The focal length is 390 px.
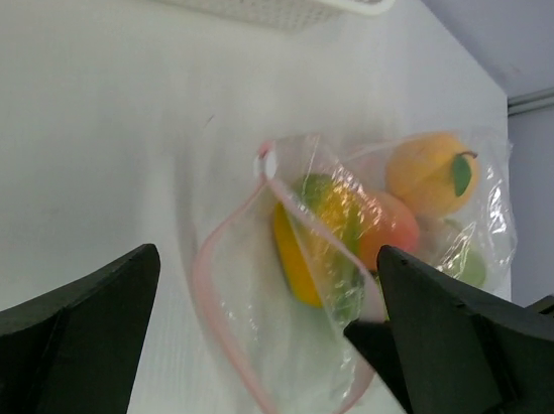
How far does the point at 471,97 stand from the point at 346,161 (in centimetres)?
38.1

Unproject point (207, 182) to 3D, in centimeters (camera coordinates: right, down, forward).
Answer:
(-5.2, -1.8, 29.4)

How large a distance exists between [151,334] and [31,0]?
216 millimetres

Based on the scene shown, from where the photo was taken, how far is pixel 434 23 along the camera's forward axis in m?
0.582

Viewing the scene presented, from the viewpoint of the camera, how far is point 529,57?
67.7 cm

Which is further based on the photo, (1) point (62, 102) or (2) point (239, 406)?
(2) point (239, 406)

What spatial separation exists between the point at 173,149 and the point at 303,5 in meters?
0.145

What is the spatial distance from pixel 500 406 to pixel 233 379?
24.9 cm

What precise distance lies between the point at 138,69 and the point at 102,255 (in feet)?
0.420

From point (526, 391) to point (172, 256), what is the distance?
23.5cm

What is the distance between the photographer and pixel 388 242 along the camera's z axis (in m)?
0.327

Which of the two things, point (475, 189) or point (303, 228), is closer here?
point (303, 228)

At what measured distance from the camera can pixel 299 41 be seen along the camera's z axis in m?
0.378

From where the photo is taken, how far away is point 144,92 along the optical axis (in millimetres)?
269

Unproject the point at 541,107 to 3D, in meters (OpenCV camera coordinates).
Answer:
(0.531, -0.201, 0.783)

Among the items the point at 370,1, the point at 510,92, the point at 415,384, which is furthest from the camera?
the point at 510,92

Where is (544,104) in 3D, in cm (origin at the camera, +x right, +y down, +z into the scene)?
(53.2, -20.5, 77.5)

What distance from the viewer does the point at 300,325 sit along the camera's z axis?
1.120ft

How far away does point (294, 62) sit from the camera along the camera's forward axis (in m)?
0.371

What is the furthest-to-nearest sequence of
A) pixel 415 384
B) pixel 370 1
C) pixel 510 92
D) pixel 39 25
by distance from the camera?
pixel 510 92 > pixel 370 1 > pixel 39 25 > pixel 415 384

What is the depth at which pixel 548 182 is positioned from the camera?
74.9cm

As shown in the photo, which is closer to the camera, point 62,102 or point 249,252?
point 62,102

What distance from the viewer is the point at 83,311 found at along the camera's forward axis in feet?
0.295
